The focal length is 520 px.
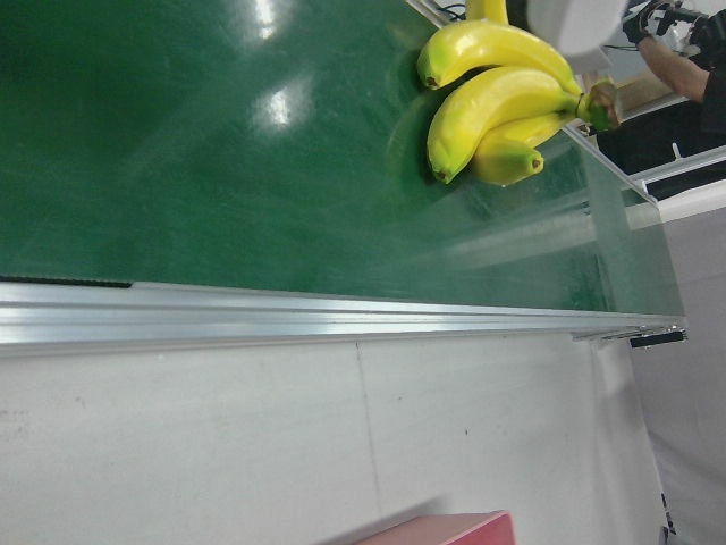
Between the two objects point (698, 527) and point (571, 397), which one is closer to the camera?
point (571, 397)

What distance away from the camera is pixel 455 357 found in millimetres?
683

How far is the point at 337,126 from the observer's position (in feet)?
1.201

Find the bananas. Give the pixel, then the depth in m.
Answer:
(498, 103), 0.480 m

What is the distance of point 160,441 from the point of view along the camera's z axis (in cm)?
37.5

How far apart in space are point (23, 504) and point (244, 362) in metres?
0.178

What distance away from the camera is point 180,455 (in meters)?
0.385

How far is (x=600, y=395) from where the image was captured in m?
1.049

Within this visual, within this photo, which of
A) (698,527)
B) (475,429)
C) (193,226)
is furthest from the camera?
(698,527)

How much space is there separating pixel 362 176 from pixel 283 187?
88 millimetres

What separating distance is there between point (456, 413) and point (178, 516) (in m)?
0.380

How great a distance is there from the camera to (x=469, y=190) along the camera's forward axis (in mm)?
523

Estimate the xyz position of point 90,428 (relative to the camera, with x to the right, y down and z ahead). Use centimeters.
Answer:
(-17.9, 10.2, 34.2)

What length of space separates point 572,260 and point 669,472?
0.863 metres

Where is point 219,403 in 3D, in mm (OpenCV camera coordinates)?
(-115, 104, 416)

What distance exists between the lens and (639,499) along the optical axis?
3.598 feet

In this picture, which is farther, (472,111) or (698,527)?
(698,527)

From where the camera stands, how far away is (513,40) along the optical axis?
20.24 inches
